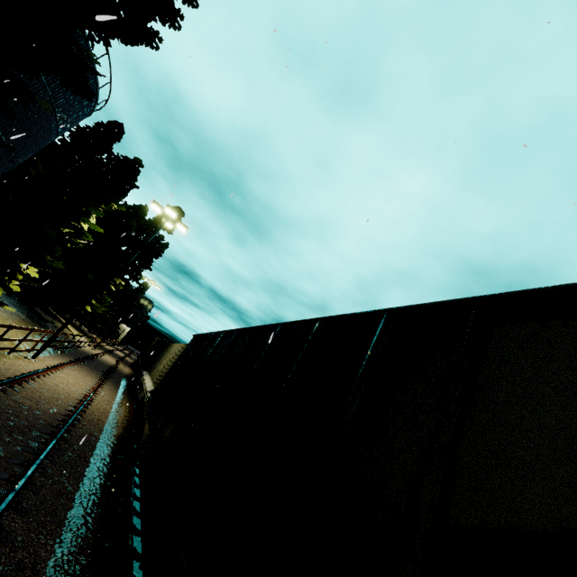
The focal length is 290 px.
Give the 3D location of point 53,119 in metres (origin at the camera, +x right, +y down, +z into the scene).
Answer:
(-13.28, -9.56, 16.31)

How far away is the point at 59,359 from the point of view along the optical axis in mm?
16875

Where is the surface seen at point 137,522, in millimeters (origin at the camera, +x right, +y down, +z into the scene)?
(-3171, 4913, 6059)

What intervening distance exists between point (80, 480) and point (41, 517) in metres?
1.99

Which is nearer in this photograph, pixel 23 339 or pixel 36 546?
pixel 36 546

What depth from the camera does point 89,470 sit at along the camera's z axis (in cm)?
712

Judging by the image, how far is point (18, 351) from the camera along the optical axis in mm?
12945

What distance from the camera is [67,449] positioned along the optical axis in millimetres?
7195

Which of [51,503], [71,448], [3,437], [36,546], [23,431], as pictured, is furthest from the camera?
[71,448]

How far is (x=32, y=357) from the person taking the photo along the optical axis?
1346 centimetres

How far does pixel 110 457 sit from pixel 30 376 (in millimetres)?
4962

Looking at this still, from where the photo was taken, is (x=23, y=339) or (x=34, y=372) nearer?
(x=34, y=372)

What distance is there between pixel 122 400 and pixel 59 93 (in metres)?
17.0

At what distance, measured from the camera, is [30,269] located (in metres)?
13.8

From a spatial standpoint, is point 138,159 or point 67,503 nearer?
point 67,503

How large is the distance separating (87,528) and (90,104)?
22.4m

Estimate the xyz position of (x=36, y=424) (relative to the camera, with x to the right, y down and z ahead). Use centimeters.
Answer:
(-654, 352, 748)

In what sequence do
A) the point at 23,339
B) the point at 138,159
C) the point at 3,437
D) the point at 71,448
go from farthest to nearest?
the point at 138,159 > the point at 23,339 > the point at 71,448 > the point at 3,437

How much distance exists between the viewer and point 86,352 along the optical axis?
1041 inches

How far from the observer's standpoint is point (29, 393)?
360 inches

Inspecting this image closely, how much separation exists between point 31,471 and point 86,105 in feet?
68.5

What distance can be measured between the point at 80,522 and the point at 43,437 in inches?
117

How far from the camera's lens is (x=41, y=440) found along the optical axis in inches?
266
